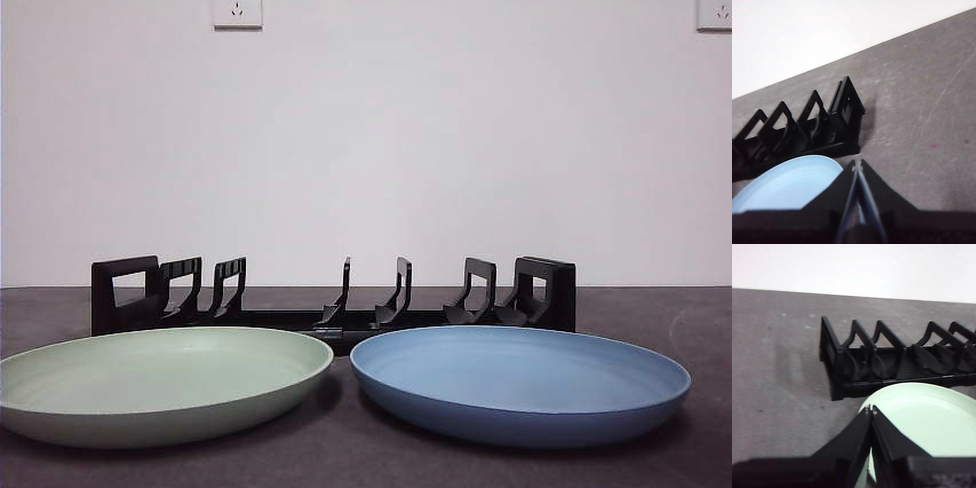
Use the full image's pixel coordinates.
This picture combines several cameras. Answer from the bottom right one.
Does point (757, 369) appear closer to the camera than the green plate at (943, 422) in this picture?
No
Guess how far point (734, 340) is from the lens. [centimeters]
Around 42.7 cm.
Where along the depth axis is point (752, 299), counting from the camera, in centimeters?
Maybe 61.5 cm.
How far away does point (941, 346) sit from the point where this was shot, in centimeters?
The camera is 45.2 cm from point (941, 346).
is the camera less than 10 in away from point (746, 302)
No
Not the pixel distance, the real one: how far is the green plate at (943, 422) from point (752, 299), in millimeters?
About 548 mm apart.
